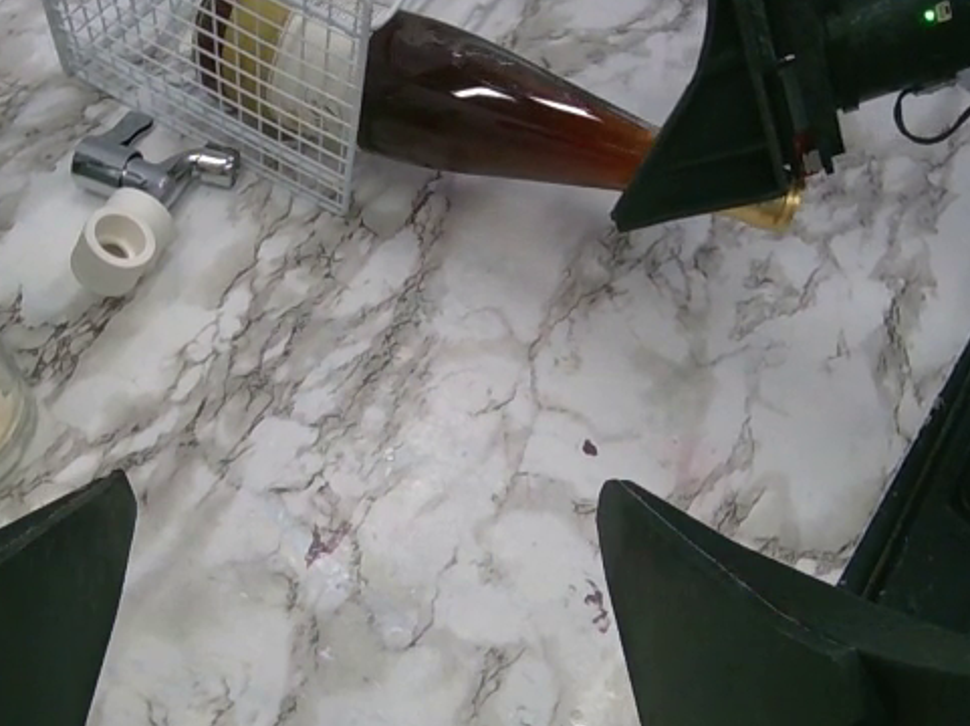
Which side of the white cap at [126, 232], left or right from the camera's view, can a gripper come in from sideways with no risk of bumping the wine bottle at [458, 105]? -> Left
From this camera angle, which side of the wine bottle at [458, 105] should you avoid searching to find the white cap at [126, 232]: right or left? -> Right
Calling sorted(objects, key=lambda o: o.y) on pixel coordinates with y pointing down, which is last, the white cap at [126, 232] or the wine bottle at [458, 105]? -> The white cap
To slide the rack at [224, 21] away from the centre of the photo, which side of it should I push, left or right? -> Right
If air were blown at the rack at [224, 21] from the outside inward toward the photo's middle, which way would the rack at [224, 21] be pushed, right or left? -> Right
